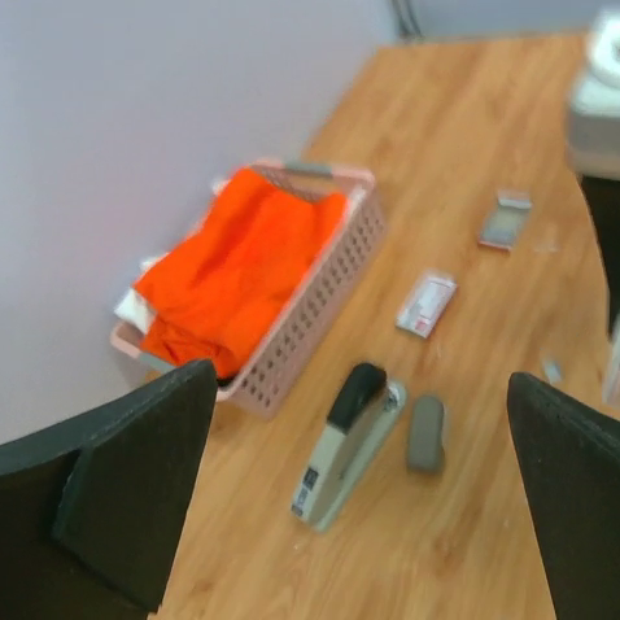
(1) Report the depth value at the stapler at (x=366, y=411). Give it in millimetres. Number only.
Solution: 442
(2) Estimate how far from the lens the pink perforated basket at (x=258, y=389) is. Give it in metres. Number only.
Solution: 0.497
